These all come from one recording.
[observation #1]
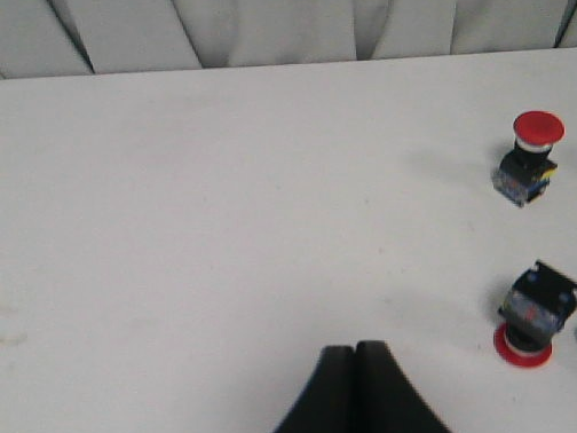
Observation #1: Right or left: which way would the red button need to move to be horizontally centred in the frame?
left

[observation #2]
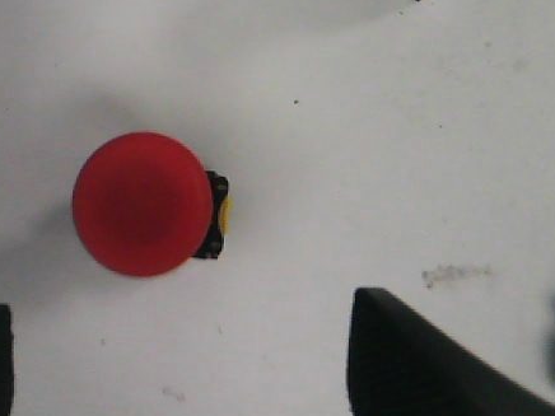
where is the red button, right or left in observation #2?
left

